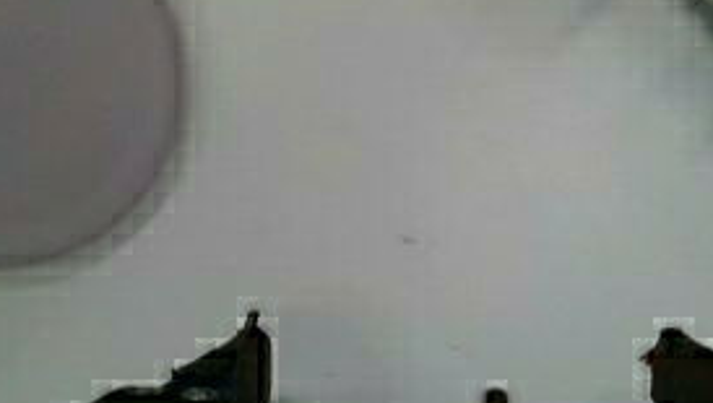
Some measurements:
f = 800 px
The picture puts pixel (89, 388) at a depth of 51 centimeters.
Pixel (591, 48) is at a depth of 53 centimeters.
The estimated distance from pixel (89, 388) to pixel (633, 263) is 36 centimeters.
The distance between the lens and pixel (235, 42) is 51 centimeters.
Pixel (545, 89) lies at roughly 53 centimeters from the camera.
